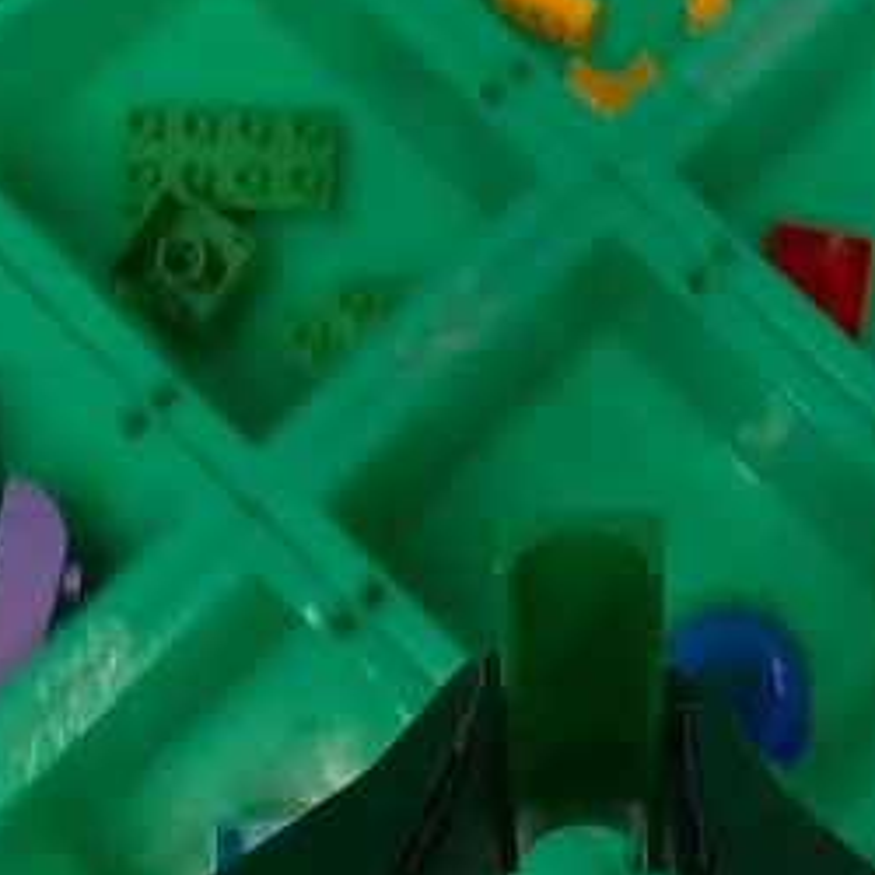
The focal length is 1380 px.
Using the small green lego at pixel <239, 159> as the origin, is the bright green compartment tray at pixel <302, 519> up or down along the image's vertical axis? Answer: Down.
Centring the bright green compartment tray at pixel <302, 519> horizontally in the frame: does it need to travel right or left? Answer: Right.
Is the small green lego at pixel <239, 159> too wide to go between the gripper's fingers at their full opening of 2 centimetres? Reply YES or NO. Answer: YES.
